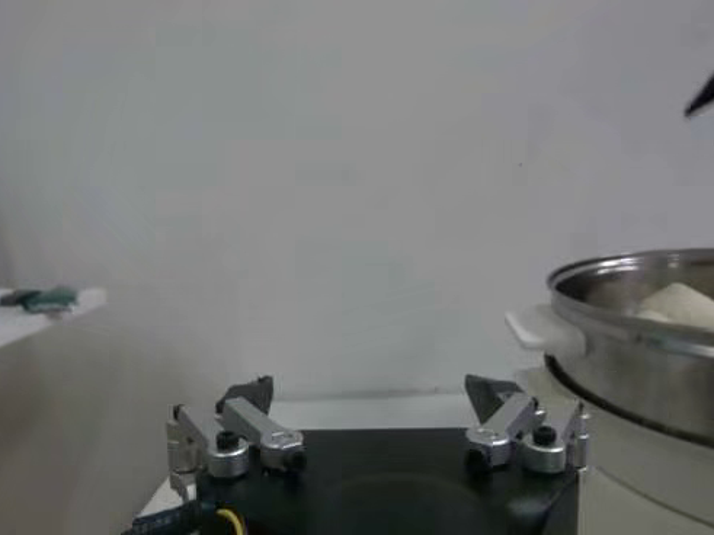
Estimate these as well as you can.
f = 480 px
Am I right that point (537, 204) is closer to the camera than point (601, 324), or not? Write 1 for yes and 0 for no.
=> 0
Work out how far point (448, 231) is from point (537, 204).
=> about 4.9 inches
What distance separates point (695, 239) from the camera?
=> about 25.9 inches
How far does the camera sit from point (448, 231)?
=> about 26.6 inches
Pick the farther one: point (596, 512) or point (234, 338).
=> point (234, 338)
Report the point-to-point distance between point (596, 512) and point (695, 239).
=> about 18.4 inches
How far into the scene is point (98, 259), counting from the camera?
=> about 28.4 inches
